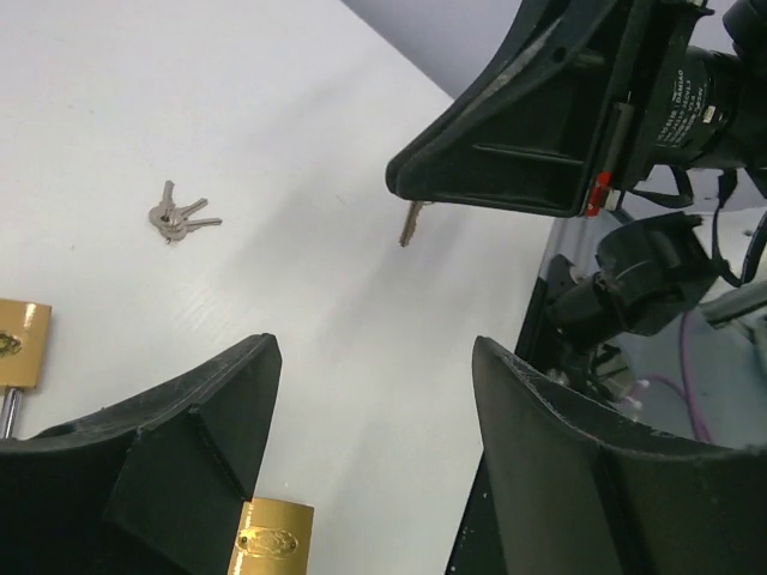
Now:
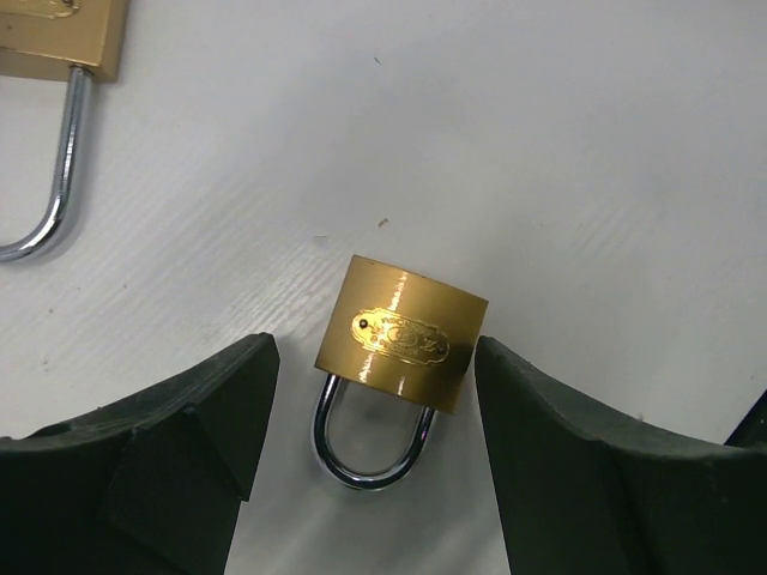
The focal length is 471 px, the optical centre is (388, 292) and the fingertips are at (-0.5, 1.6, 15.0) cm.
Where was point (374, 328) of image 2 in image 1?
[251, 541]
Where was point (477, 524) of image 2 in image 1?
out of view
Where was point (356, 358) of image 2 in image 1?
[243, 565]
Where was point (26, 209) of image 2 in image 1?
out of view
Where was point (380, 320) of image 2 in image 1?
[254, 534]
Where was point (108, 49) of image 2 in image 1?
[37, 375]
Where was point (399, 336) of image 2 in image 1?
[267, 542]
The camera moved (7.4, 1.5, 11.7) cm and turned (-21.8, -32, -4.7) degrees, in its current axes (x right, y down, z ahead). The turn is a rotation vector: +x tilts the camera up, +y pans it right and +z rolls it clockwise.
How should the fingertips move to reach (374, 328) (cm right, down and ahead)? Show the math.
In image 1: (251, 541)
Lens distortion: small
With the camera's turn undone = (251, 541) rotated by (21.8, 32, 4.7) degrees = (513, 338)
Shift in x = 513 - 374 = 139 px
Pixels from centre = 513 - 388 = 125 px
Depth = (focal length * move right - pixels from centre * move ahead) / shift = (471 * 7.4 - 125 * 11.7) / 139 = (3485.4 - 1462.5) / 139 = 2022.9 / 139 = 14.6 cm
Right of the camera = (x - centre x) * depth / focal length = (374 - 388) * 14.6 / 471 = -0.4 cm
Down from the camera = (y - centre y) * depth / focal length = (328 - 292) * 14.6 / 471 = 1.1 cm
From the fingertips = (right, down, depth) - fingertips = (-0.4, 1.1, 14.6) - (-0.5, 1.6, 15.0) = (0.1, -0.5, -0.4) cm
Between the fingers? yes
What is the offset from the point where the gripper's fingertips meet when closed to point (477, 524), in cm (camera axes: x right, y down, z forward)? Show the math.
In image 1: out of view, so can't triangulate
Depth ≈ 15.9 cm
Right of the camera = (x - centre x) * depth / focal length = (477 - 388) * 15.9 / 471 = 3.0 cm
Down from the camera = (y - centre y) * depth / focal length = (524 - 292) * 15.9 / 471 = 7.8 cm
From the fingertips = (right, down, depth) - fingertips = (3.0, 7.8, 15.9) - (-0.5, 1.6, 15.0) = (3.5, 6.2, 0.9) cm
Between the fingers? no
